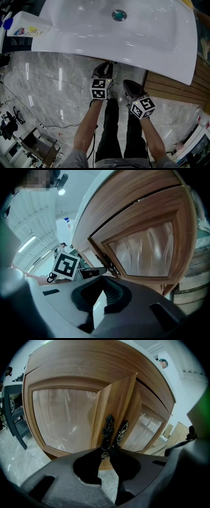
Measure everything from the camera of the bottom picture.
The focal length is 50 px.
The spot at pixel (x=117, y=394) is how far from the camera?
Answer:
approximately 9.2 centimeters
